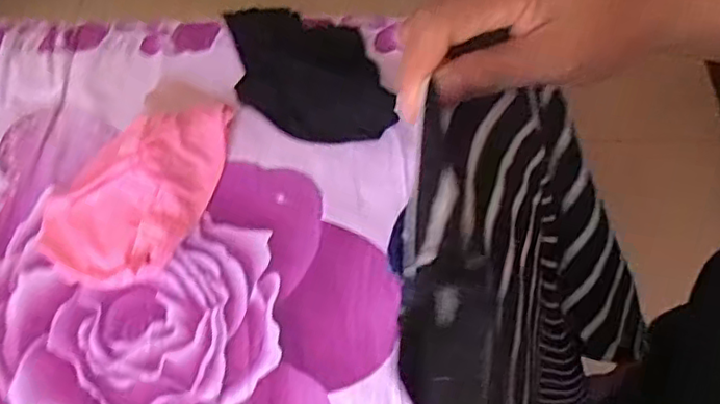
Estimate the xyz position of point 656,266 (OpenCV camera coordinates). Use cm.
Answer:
(30.3, 6.6, 68.1)

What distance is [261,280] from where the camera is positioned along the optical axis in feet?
3.098

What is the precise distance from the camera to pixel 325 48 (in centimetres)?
110.4

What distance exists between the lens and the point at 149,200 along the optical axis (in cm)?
96.6

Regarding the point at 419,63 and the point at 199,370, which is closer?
the point at 419,63

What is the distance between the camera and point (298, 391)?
882mm

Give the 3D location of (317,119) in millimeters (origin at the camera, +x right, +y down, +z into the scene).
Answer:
(-69, -134, 1065)

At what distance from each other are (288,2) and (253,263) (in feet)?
3.311

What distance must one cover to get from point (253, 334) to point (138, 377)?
16.5cm

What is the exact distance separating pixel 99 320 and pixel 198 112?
1.137 ft

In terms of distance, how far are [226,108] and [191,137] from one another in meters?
0.080

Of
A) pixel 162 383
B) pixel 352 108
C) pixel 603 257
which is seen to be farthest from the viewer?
pixel 352 108

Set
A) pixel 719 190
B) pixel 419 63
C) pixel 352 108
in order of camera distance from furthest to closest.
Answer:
pixel 352 108
pixel 719 190
pixel 419 63

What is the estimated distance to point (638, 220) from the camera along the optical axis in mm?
666

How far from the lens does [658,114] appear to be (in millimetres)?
603

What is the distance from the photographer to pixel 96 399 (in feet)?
2.917

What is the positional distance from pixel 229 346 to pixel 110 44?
582 mm

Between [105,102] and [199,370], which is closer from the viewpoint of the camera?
[199,370]

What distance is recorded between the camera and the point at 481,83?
0.303 meters

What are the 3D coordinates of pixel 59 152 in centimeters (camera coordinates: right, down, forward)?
(-48.9, -8.1, 106.1)

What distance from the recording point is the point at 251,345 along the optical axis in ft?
2.991

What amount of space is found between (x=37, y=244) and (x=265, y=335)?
1.201 feet

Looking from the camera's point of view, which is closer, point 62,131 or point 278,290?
point 278,290
